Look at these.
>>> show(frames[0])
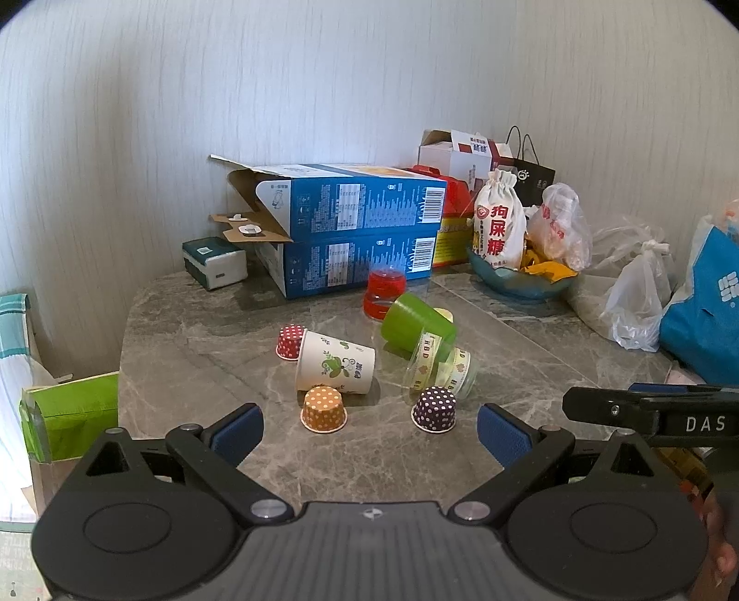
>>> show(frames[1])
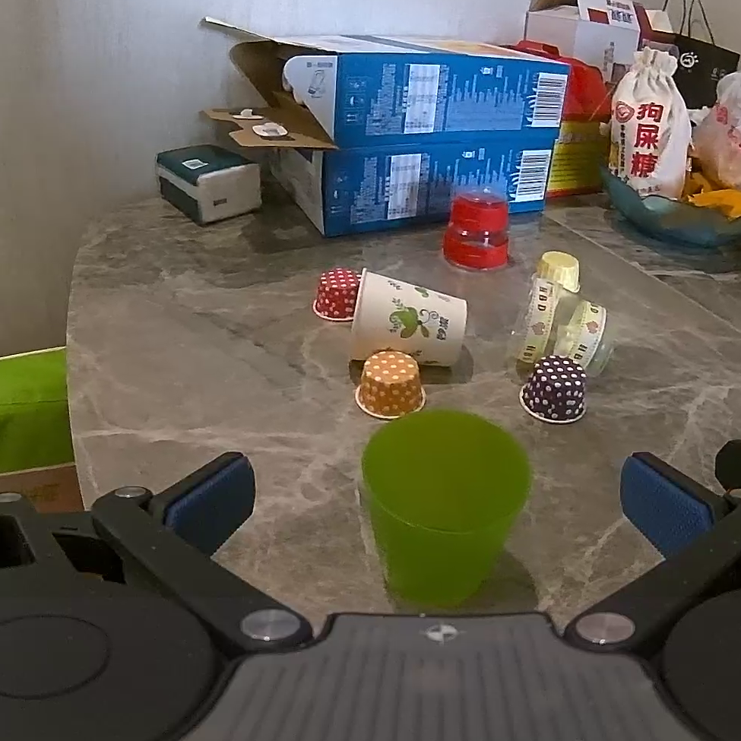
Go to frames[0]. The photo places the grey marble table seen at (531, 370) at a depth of 43.5 cm.
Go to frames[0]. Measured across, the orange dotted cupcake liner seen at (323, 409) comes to 4.5 cm.
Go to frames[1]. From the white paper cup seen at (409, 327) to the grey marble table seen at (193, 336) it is 18.2 cm.
